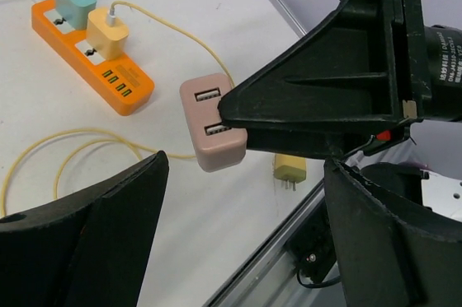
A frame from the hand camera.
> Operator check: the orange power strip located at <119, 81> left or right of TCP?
Left.
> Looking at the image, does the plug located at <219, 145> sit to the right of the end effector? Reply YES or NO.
NO.
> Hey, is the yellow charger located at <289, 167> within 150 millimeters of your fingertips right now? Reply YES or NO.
NO.
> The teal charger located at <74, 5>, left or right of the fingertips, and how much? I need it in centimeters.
19.6 centimeters left.
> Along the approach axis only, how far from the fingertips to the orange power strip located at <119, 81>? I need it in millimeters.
196 millimeters.
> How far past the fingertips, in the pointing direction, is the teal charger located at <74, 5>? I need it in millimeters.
237 millimeters.
